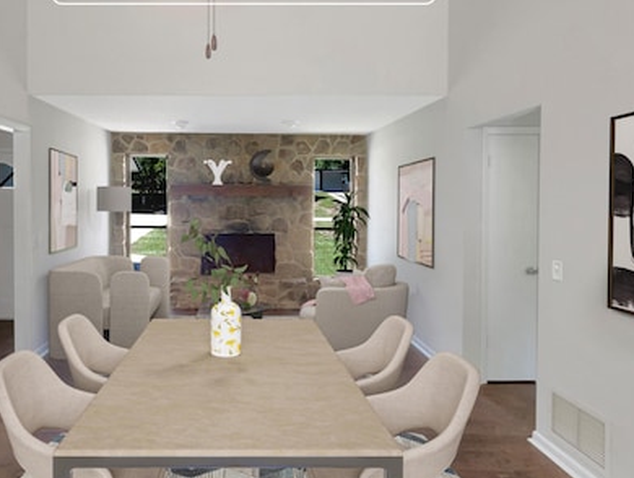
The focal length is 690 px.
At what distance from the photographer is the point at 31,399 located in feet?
7.69

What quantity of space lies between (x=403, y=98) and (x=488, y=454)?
318 cm

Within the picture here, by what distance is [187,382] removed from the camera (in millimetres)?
2309

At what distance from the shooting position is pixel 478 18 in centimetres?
508

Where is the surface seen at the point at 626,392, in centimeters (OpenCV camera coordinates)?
(136, 69, 315)

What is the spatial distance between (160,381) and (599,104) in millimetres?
2467

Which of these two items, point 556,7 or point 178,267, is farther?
point 178,267

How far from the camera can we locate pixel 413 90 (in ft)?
19.0

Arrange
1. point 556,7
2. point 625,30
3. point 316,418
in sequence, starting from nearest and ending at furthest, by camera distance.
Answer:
1. point 316,418
2. point 625,30
3. point 556,7

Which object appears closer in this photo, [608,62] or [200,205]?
[608,62]

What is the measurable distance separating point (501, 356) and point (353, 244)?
4.05 meters

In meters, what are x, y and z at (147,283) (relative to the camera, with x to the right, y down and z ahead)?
(-1.55, 0.41, 6.12)

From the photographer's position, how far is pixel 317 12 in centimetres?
567

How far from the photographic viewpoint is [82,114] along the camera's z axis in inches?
273

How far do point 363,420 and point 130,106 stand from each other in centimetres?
506

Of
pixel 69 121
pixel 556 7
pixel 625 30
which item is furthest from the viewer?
pixel 69 121

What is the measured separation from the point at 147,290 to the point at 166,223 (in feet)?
10.9

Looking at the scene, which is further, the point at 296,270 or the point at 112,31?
the point at 296,270

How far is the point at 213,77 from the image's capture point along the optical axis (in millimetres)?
5645

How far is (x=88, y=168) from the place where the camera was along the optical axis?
7.70m

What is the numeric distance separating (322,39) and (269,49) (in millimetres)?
434

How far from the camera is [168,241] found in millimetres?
9191

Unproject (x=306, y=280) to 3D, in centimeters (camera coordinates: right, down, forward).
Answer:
(-15, 57, 933)
